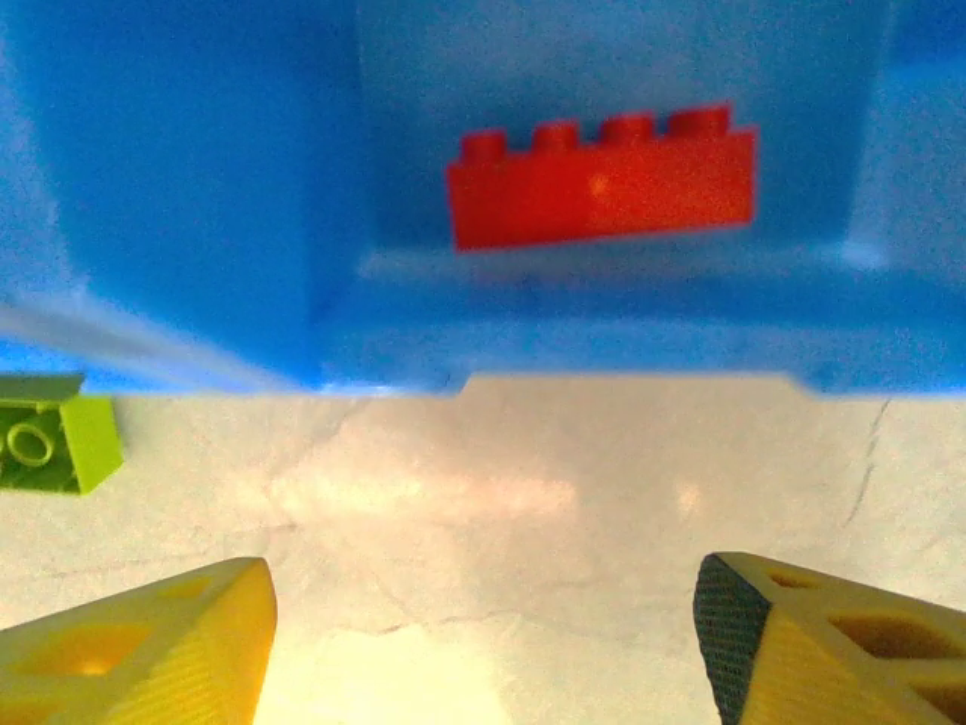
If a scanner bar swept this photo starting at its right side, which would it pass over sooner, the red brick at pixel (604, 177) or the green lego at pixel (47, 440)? The red brick
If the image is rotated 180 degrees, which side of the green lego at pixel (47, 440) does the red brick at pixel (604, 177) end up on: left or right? Left
